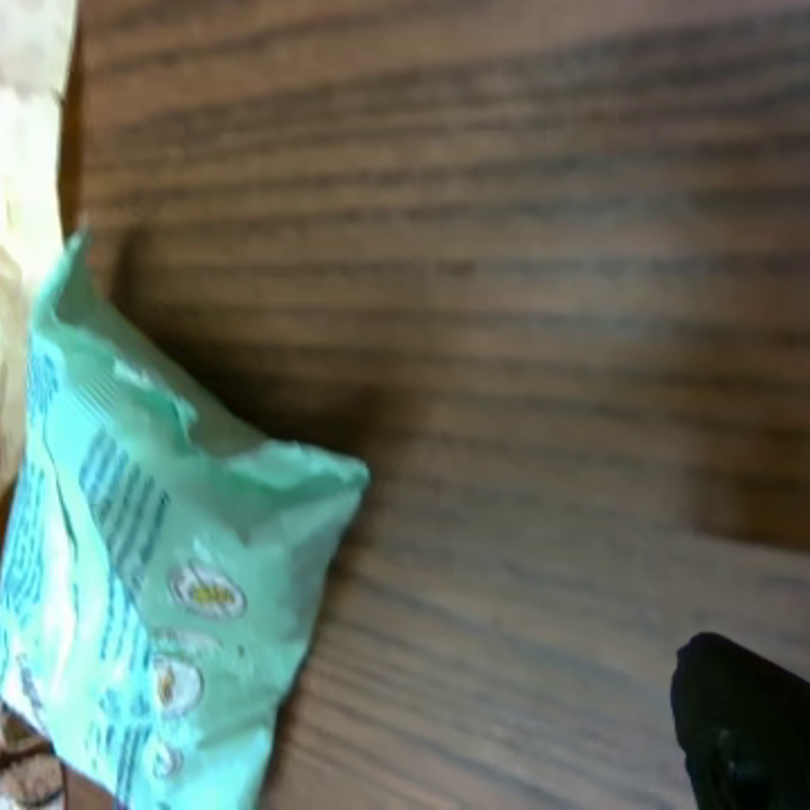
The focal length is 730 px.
**sideways move needed to align with the mint-green packet @ 181,516?**
2.1 cm left, approximately.

**Looking at this photo, what's the depth of the mint-green packet @ 181,516?**
Somewhere near 10.7 cm.

